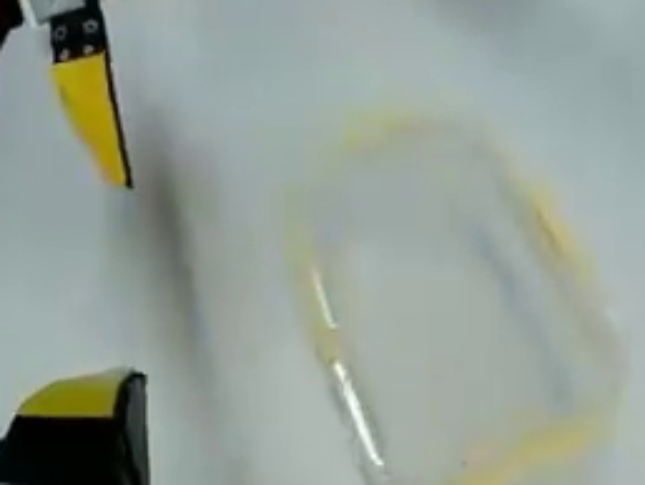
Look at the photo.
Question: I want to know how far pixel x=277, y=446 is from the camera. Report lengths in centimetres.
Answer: 24.4

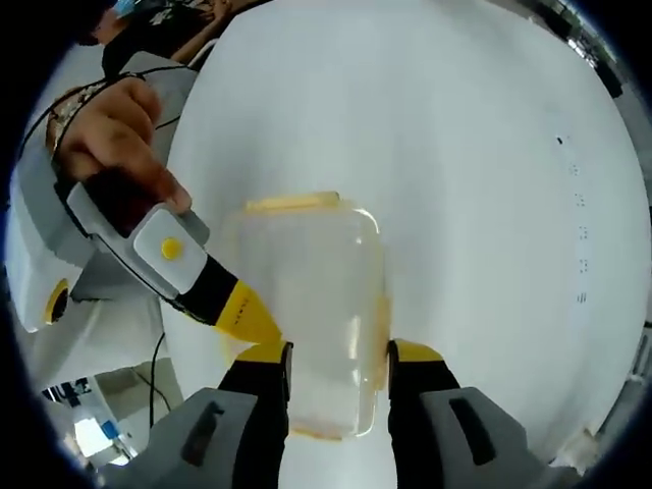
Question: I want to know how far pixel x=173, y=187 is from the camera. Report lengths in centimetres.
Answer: 8.4

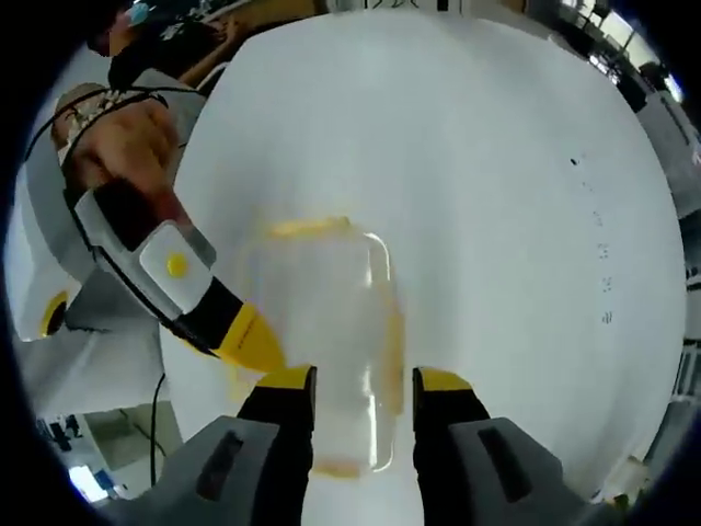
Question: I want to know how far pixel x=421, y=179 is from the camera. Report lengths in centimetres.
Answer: 20.7

